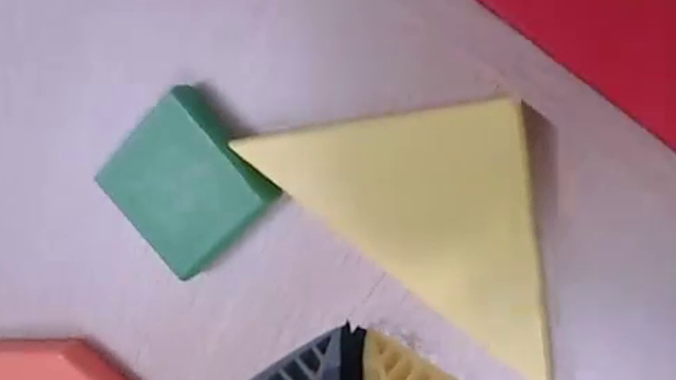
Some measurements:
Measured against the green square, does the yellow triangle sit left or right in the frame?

Right.

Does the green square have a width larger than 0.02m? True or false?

True.

